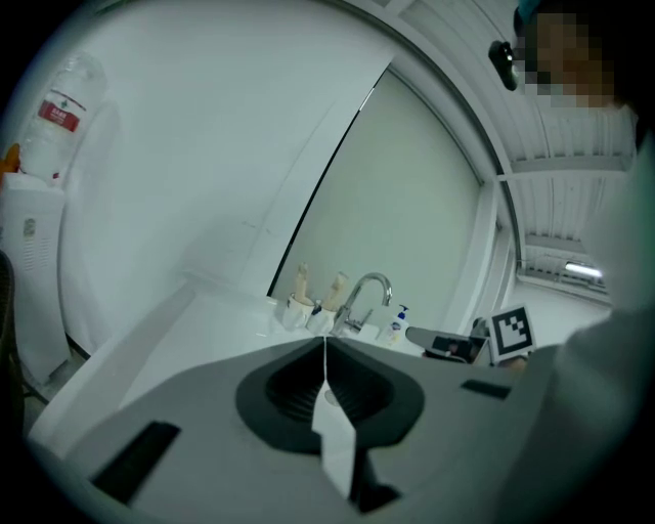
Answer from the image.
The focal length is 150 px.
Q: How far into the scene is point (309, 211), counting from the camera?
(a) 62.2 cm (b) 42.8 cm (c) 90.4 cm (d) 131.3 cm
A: a
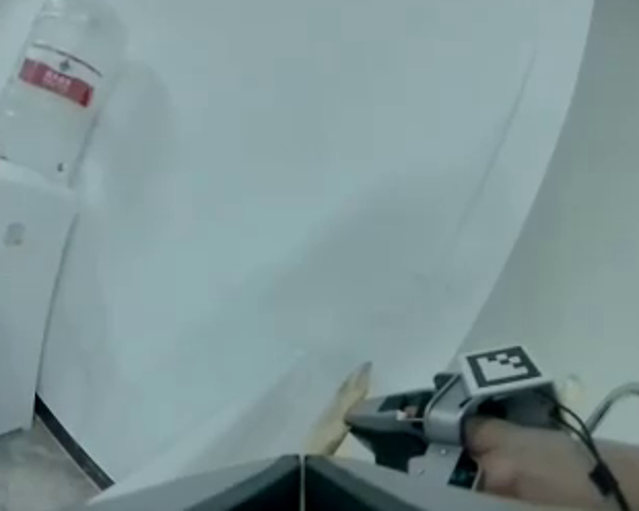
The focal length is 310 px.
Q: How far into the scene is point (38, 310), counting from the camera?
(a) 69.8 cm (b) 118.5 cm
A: a
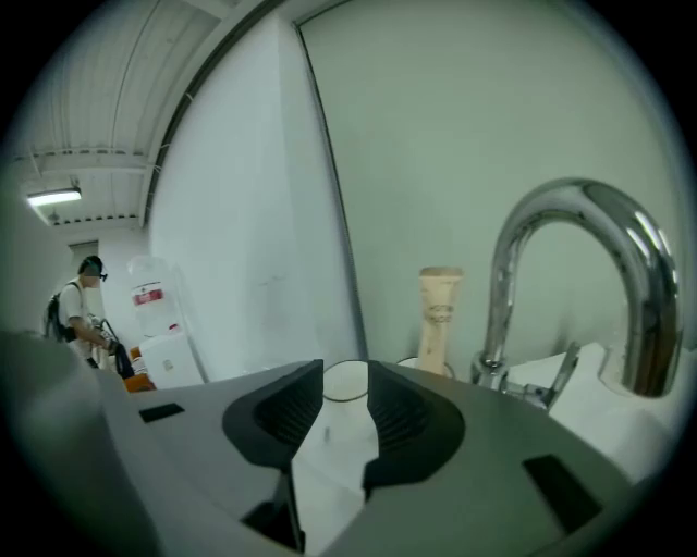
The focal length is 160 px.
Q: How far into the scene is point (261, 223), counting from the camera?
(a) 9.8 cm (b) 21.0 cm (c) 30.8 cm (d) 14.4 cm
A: c
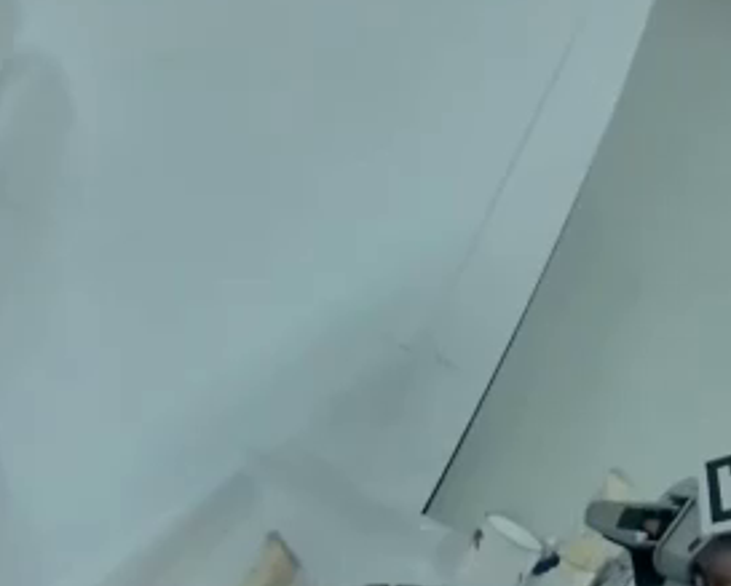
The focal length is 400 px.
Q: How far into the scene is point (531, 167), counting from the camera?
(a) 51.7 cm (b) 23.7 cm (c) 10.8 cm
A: a
